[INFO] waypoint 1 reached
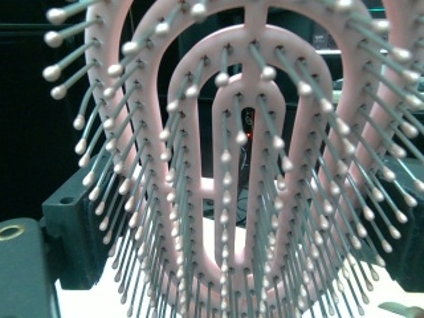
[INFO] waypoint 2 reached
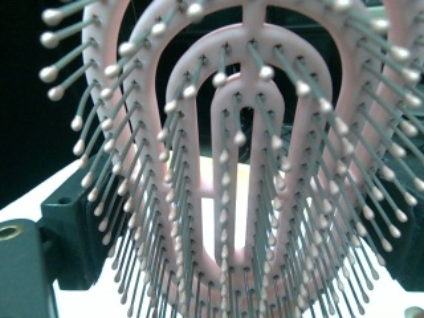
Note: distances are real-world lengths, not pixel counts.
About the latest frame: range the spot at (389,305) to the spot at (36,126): 43.3 inches
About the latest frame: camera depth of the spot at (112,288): 10.2 inches
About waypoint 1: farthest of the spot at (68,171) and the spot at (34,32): the spot at (68,171)
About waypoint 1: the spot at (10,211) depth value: 39.8 inches
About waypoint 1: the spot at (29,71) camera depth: 39.5 inches
